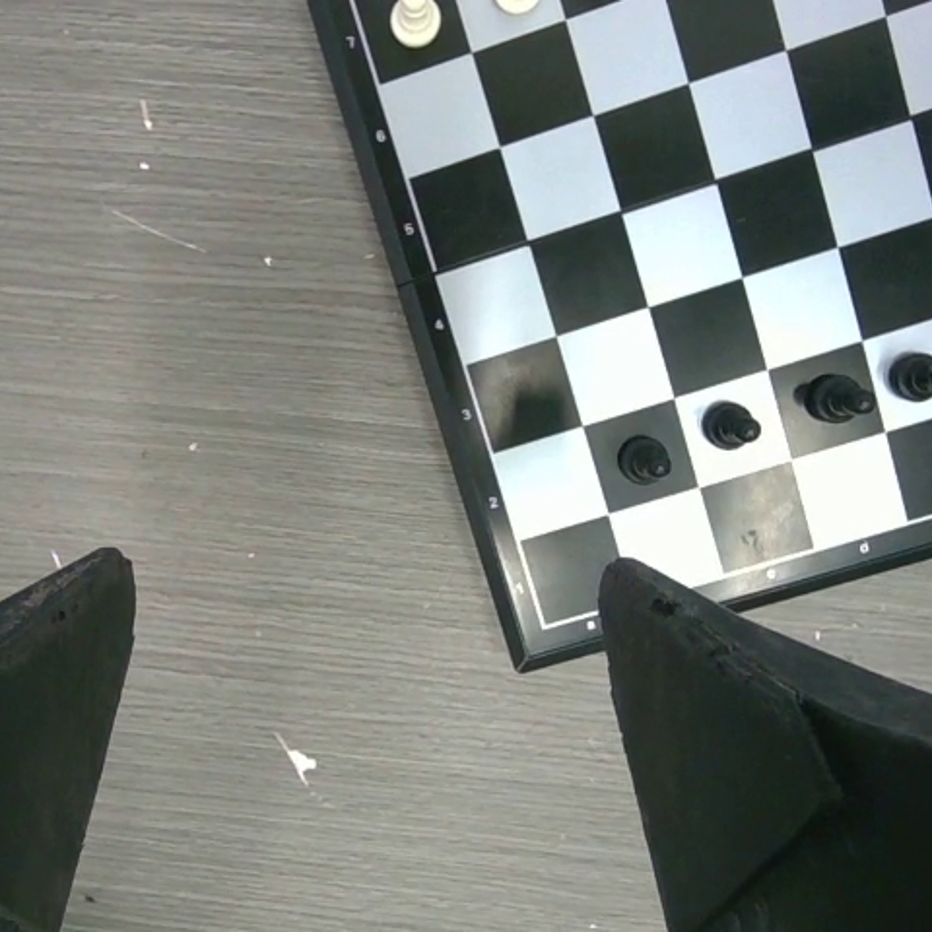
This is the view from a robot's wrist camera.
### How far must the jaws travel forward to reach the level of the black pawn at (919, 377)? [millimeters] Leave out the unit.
111

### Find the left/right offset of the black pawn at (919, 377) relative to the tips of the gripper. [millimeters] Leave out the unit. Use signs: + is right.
175

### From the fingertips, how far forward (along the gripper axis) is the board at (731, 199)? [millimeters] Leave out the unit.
160

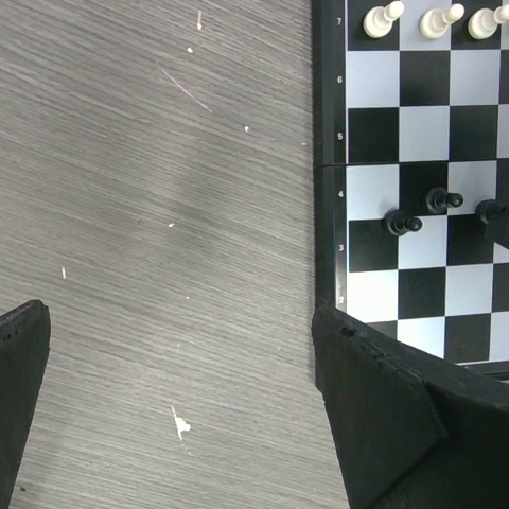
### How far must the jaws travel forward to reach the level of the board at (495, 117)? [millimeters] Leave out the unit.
156

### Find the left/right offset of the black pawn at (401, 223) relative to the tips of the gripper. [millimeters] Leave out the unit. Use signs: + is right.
128

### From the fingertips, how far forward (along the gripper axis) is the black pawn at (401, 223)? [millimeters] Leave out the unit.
105

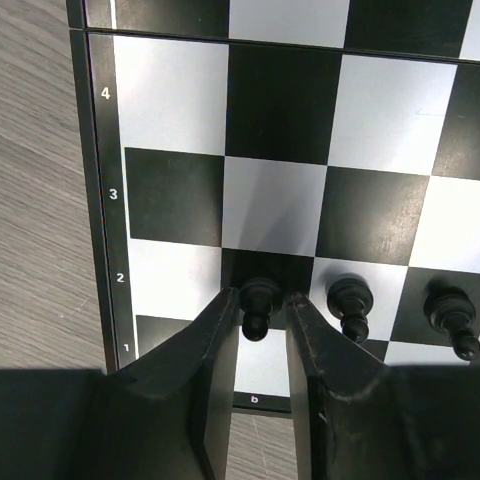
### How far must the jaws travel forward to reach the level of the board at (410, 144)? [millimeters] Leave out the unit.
22

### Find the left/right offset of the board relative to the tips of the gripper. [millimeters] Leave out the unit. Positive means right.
45

